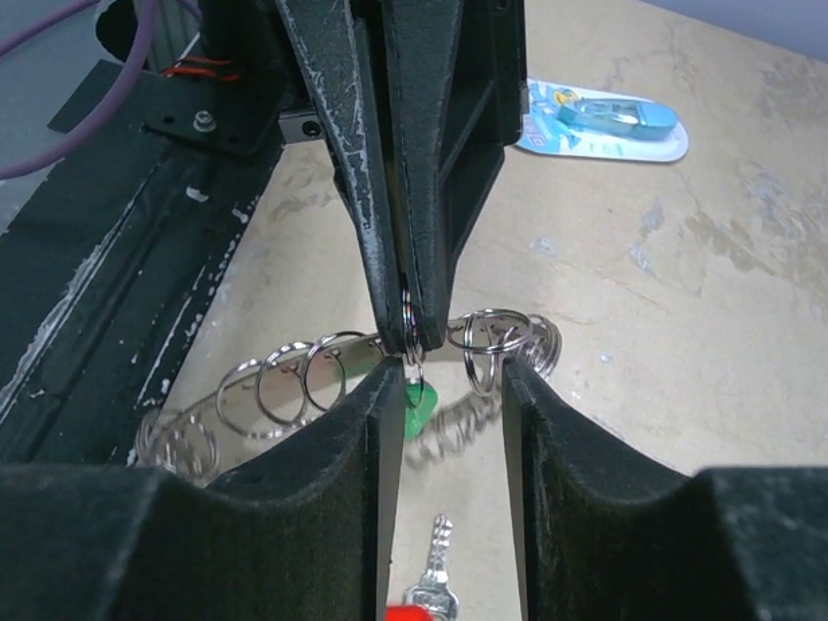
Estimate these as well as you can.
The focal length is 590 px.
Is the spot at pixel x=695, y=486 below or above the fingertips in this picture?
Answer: below
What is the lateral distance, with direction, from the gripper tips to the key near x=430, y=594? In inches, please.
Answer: 0.5 left
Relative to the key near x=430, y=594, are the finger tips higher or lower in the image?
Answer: higher
